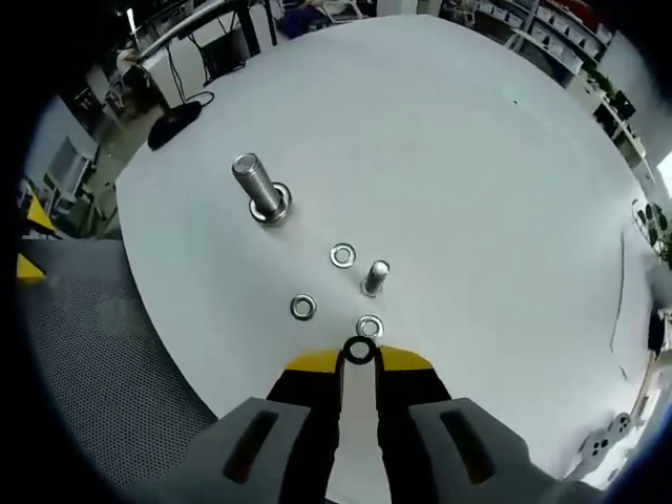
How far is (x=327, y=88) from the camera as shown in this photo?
9.41 inches

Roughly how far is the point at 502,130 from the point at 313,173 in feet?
0.855

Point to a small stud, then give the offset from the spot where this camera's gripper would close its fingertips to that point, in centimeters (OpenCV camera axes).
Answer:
(376, 276), offset (0.2, -4.3, -1.9)

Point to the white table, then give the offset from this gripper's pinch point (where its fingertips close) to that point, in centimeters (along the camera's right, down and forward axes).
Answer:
[473,158], offset (12.2, -15.6, 7.1)

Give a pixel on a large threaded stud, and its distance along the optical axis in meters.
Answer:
[260, 187], 0.137 meters

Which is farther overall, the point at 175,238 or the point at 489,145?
the point at 489,145

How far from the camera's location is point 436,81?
24.9cm

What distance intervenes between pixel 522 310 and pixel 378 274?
15.5 centimetres

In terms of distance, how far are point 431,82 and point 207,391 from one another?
1.529ft

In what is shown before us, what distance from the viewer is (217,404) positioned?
5.19 inches

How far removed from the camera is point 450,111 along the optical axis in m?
0.223

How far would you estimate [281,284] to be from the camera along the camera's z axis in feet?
0.538

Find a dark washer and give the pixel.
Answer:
(360, 352)

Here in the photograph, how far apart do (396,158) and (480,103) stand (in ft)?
0.671

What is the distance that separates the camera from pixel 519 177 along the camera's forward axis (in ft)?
0.631

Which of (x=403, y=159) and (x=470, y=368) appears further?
(x=403, y=159)

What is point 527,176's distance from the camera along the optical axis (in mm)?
194

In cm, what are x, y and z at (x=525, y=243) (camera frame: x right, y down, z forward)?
(17.3, -0.8, 16.9)

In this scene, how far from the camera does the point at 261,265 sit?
169 millimetres

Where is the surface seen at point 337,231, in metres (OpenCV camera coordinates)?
(-0.010, -0.015, 0.175)

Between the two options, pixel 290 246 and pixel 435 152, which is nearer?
pixel 290 246
